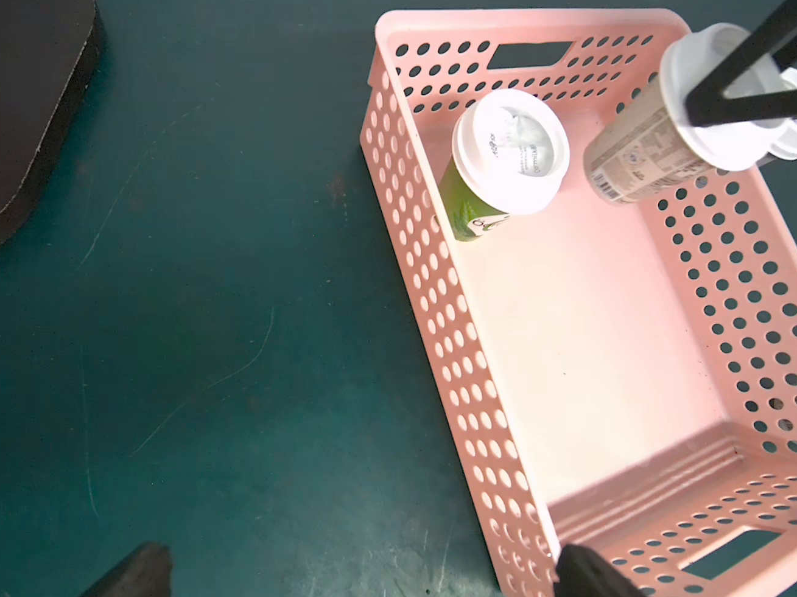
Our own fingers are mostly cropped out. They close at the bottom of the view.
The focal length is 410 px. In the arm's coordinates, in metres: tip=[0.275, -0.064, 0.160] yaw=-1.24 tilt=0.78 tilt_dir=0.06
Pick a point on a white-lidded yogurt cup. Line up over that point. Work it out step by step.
White-lidded yogurt cup: at (673, 129)
Spot straight below the gripper: (300, 508)
Gap right in the picture: about 0.160 m
Gap up in the picture: about 0.166 m
Picture right, in the arm's axes = (cos(yaw), sin(yaw)) = (cos(-1.24), sin(-1.24)) = (0.325, -0.946)
Picture up, in the arm's axes = (-sin(yaw), cos(yaw)) = (0.946, 0.325)
Move = gap right * picture right + gap up * picture up = 0.160 * (0.325, -0.946) + 0.166 * (0.946, 0.325) = (0.209, -0.097) m
New position = tip + move = (0.275, -0.064) + (0.209, -0.097) = (0.484, -0.161) m
Length of the move = sqrt(0.209^2 + (-0.097)^2) = 0.230 m
Lined up before moving (within 0.02 m)? 0.230 >= 0.02, so no
